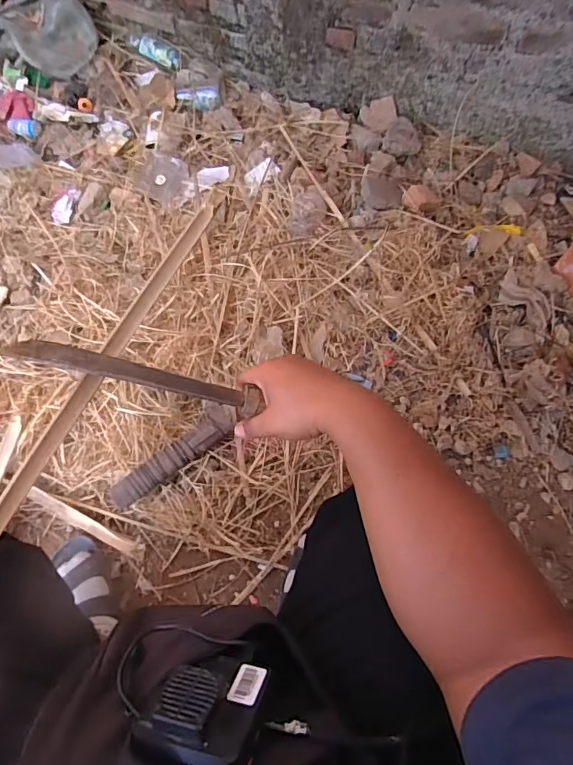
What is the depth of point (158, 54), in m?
1.204
